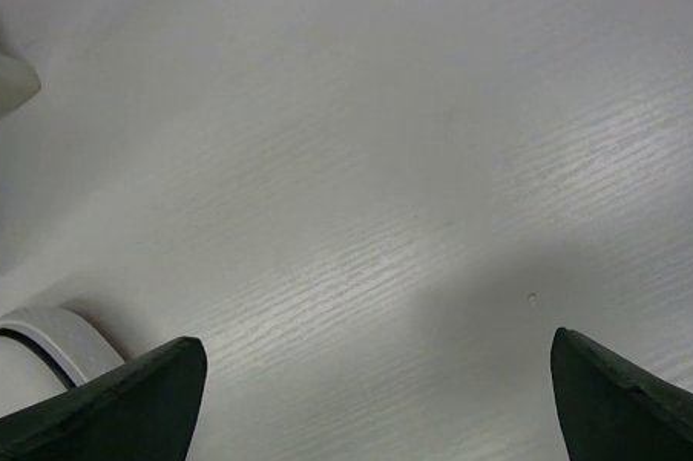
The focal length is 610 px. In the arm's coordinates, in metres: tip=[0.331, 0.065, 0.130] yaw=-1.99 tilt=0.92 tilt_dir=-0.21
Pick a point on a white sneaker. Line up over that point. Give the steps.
White sneaker: pixel (37, 354)
Where the gripper would land: (451, 322)
Error right in the image ≈ -0.175 m
Error up in the image ≈ -0.013 m
Image right, in the arm's axes = (cos(yaw), sin(yaw)) = (cos(-1.99), sin(-1.99)) = (-0.407, -0.913)
Image up, in the arm's axes = (-sin(yaw), cos(yaw)) = (0.913, -0.407)
Move = error right * image right + error up * image up = -0.175 * (-0.407, -0.913) + (-0.013) * (0.913, -0.407) = (0.059, 0.165) m
Goal = tip + move = (0.331, 0.065) + (0.059, 0.165) = (0.390, 0.230) m
Distance to move = sqrt(0.059^2 + 0.165^2) = 0.175 m
Lined up before moving (within 0.02 m)? 0.175 >= 0.02, so no
